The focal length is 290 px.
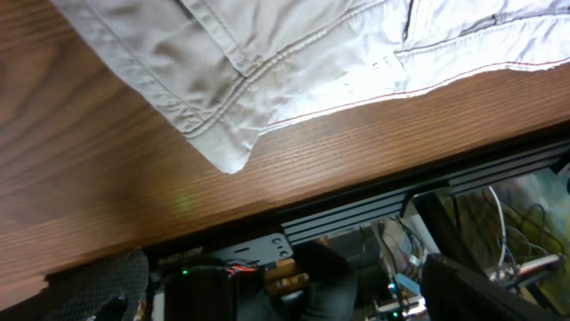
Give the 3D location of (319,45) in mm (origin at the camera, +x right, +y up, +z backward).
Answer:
(16, 57, -141)

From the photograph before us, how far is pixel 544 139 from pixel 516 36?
163mm

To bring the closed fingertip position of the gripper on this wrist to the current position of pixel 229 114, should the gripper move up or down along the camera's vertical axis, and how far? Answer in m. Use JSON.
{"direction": "up", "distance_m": 0.057}

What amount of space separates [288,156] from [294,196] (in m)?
0.064

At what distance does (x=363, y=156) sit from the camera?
0.251 meters

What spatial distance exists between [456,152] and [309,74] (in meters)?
0.204

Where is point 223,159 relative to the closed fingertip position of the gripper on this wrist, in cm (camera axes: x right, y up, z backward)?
(-3.3, 3.5, -6.3)

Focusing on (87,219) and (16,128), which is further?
(87,219)

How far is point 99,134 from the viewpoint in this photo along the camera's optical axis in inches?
6.83

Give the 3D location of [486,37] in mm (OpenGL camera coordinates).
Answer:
(119, 74, -171)

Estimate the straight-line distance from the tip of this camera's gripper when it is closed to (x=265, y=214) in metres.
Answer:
0.199

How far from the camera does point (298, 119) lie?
0.649ft

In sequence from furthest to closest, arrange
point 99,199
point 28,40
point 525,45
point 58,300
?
point 99,199, point 525,45, point 28,40, point 58,300

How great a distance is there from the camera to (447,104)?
220mm

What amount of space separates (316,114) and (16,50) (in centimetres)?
15.8

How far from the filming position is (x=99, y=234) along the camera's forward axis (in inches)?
10.18

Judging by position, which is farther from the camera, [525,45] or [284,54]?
[525,45]

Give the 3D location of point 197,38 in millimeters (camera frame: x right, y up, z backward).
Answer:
(-44, 60, -140)

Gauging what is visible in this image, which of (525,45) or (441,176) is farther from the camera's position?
(441,176)

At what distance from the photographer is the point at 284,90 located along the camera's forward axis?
0.151 meters

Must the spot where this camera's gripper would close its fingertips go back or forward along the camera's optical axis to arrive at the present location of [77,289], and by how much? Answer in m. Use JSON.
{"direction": "back", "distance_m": 0.030}

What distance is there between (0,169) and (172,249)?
0.142 m

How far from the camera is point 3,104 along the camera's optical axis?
14.6cm

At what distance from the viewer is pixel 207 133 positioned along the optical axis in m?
0.147

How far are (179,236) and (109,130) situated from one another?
15.4 cm

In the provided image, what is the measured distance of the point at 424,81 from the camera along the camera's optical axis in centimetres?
19.1

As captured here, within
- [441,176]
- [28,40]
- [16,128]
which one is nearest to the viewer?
[28,40]
